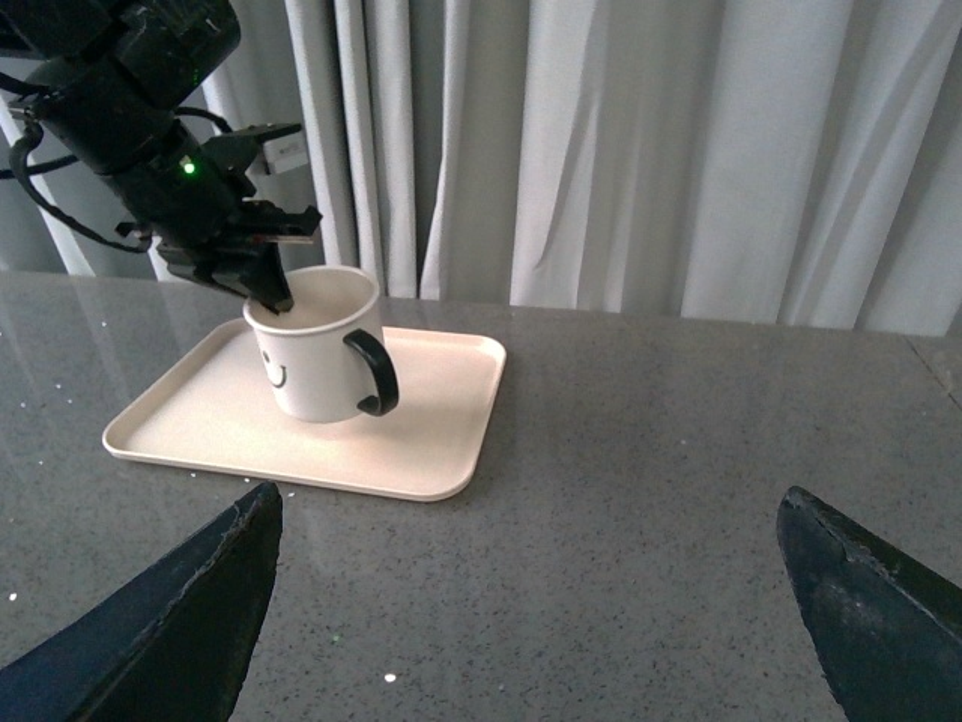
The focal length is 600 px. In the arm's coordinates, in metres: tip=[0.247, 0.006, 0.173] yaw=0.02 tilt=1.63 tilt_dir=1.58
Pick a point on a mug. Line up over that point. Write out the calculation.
Mug: pixel (325, 360)
Spot straight below the gripper: below the image
Error right in the image ≈ -0.114 m
Error up in the image ≈ 0.284 m
Image right, in the arm's axes = (cos(yaw), sin(yaw)) = (cos(0.02), sin(0.02)) = (1.000, 0.020)
Image up, in the arm's axes = (-sin(yaw), cos(yaw)) = (-0.020, 1.000)
Move = error right · image right + error up · image up = -0.114 · (1.000, 0.020) + 0.284 · (-0.020, 1.000) = (-0.120, 0.282) m
Target = tip + move = (0.247, 0.006) + (-0.120, 0.282) = (0.127, 0.288) m
Distance to move = √((-0.120)² + 0.282²) = 0.306 m
Already lined up (within 0.02 m)? 0.306 ≥ 0.02, so no
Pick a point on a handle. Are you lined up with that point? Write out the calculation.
Handle: pixel (358, 339)
Spot straight below the gripper: below the image
Error right in the image ≈ -0.091 m
Error up in the image ≈ 0.289 m
Image right, in the arm's axes = (cos(yaw), sin(yaw)) = (cos(0.02), sin(0.02)) = (1.000, 0.020)
Image up, in the arm's axes = (-sin(yaw), cos(yaw)) = (-0.020, 1.000)
Move = error right · image right + error up · image up = -0.091 · (1.000, 0.020) + 0.289 · (-0.020, 1.000) = (-0.097, 0.287) m
Target = tip + move = (0.247, 0.006) + (-0.097, 0.287) = (0.150, 0.293) m
Distance to move = √((-0.097)² + 0.287²) = 0.303 m
Lined up (within 0.02 m)? 0.303 ≥ 0.02, so no
